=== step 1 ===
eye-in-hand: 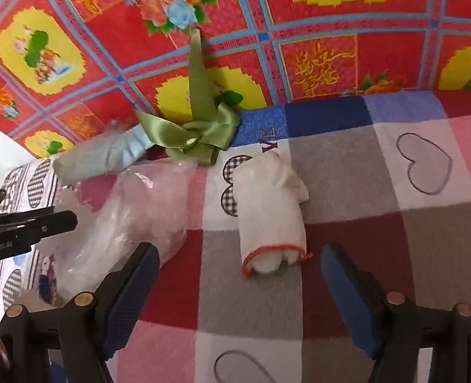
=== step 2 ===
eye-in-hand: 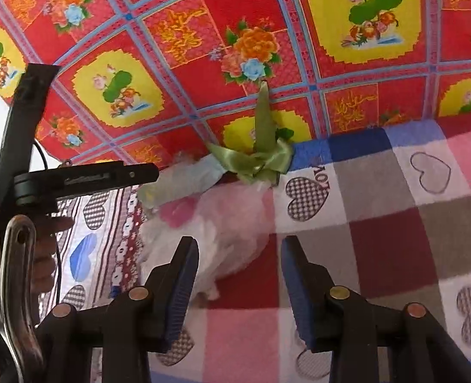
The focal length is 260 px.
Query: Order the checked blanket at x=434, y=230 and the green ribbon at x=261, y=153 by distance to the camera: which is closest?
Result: It looks like the checked blanket is nearer.
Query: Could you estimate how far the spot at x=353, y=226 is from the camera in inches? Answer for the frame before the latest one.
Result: Roughly 6.6 in from the viewpoint.
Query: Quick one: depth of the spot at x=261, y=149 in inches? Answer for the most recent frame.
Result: Approximately 12.7 in.
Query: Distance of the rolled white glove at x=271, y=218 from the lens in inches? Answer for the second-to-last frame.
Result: Estimated at 6.4 in.
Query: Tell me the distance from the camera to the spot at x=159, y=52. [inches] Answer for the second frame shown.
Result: It's roughly 9.5 in from the lens.
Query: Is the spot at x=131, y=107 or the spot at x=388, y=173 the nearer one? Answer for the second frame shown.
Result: Going with the spot at x=388, y=173.
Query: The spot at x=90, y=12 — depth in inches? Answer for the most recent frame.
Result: The depth is 7.7 in.
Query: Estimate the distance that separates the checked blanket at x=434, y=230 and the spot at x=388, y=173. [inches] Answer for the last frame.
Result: roughly 3.3 in
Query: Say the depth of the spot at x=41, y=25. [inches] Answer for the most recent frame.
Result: Approximately 7.8 in.
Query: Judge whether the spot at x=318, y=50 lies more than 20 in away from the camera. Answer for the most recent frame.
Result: Nope.
